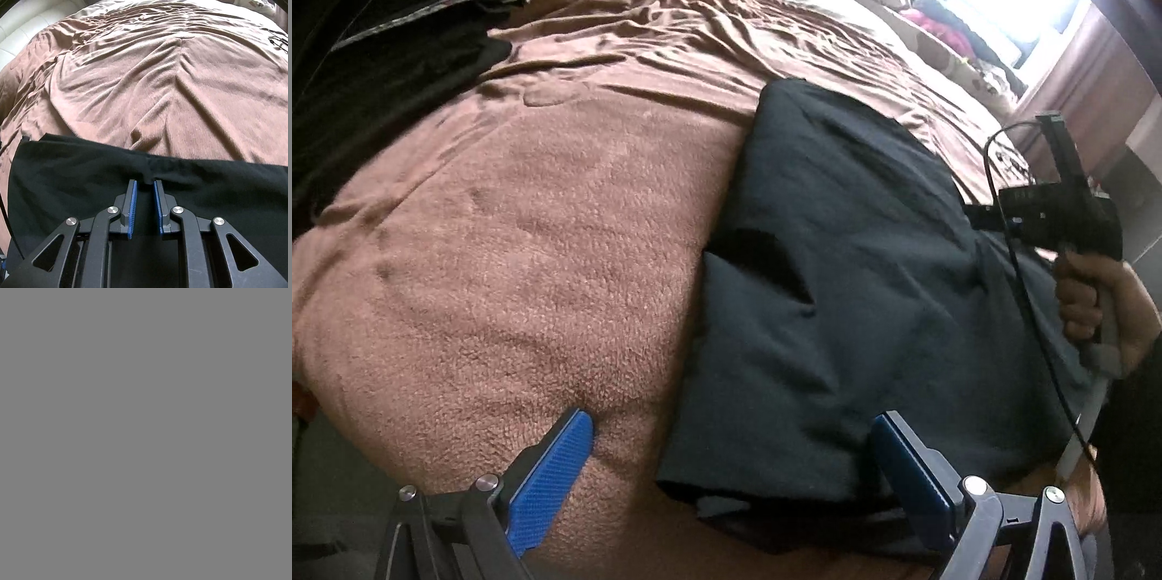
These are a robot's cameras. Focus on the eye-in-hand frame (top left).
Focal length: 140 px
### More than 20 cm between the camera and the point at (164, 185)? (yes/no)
no

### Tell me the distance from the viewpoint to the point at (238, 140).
12 cm

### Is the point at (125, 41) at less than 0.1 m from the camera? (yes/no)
no

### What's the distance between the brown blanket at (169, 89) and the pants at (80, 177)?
15 cm

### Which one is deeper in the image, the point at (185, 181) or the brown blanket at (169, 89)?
the brown blanket at (169, 89)

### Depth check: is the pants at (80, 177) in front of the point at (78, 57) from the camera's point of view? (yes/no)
yes

